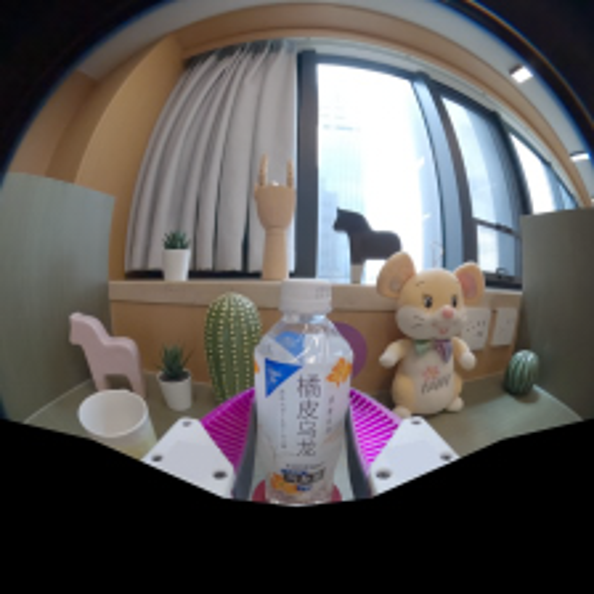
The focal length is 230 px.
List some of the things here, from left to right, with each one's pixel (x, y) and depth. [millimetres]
- potted succulent: [173, 377], 312 mm
- green cactus: [173, 359], 310 mm
- potted succulent: [176, 261], 397 mm
- green cactus: [176, 239], 395 mm
- green cactus: [232, 330], 301 mm
- gray curtain: [234, 107], 621 mm
- wooden hand model: [274, 202], 451 mm
- black horse figurine: [364, 242], 427 mm
- mouse plush toy: [430, 306], 286 mm

